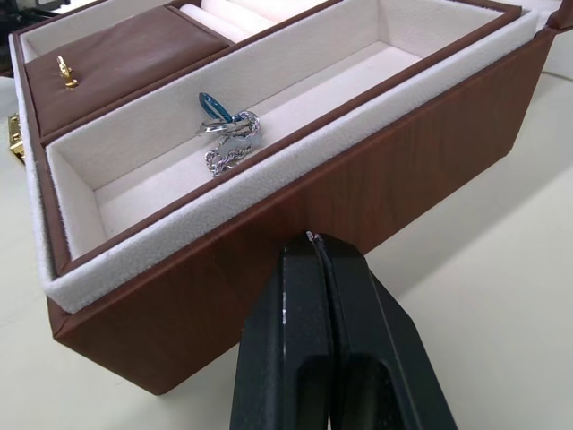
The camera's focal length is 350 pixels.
> Depth estimate for the spot at (428, 125), please. [centimetres] Round it.
10cm.
> Can you tell me whether the spot at (526, 141) or the spot at (302, 238) is closer to the camera?
The spot at (302, 238).
> Distance from camera to the spot at (477, 190): does it exceed 30cm? Answer yes or no.
No.
> Can you tell how far the spot at (146, 77) is from the camera? [centimetres] Round it.
15cm.
> Give me the range from the camera to the spot at (191, 52). [centimetres] Round it.
16cm.
> What's the distance from my viewpoint to the spot at (166, 177)? [centimetres] Round it.
15cm.
